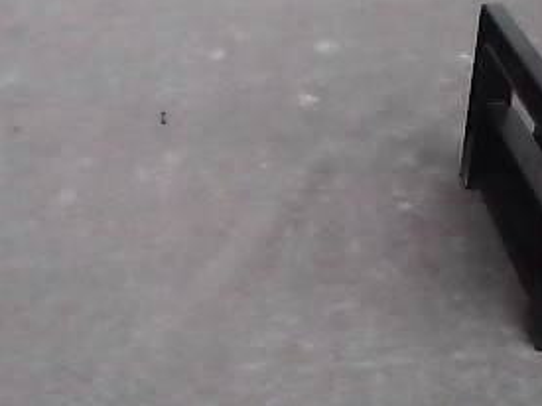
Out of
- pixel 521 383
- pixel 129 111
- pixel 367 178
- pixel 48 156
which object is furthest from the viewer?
pixel 129 111

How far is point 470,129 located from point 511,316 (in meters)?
0.102

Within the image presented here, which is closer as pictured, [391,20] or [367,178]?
[367,178]

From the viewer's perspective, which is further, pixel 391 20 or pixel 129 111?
pixel 391 20

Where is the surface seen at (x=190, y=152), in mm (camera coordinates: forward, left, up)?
(436, 39, 25)

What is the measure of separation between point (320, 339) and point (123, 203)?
0.127 meters

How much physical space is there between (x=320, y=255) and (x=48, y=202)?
12.9 cm

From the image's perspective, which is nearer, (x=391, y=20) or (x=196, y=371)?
(x=196, y=371)

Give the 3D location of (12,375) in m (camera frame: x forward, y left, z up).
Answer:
(0.302, 0.088, -0.059)

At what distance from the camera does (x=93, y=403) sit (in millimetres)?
290

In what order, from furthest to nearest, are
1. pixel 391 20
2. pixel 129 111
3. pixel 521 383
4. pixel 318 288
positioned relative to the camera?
pixel 391 20
pixel 129 111
pixel 318 288
pixel 521 383

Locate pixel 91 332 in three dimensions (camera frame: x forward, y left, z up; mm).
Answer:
(321, 65, -47)

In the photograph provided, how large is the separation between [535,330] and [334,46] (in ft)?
0.931

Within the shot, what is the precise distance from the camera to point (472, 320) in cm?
32.1

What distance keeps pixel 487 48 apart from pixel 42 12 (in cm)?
35.9

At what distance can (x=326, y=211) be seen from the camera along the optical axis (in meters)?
0.387

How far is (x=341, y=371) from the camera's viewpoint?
30.0 cm

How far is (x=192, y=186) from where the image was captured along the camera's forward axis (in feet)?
1.342

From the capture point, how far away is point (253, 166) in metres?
0.422

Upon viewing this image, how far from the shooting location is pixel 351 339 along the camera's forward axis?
0.314 m

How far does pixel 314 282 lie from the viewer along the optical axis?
1.124ft

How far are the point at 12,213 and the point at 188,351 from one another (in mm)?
128

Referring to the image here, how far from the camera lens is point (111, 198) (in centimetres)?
40.1
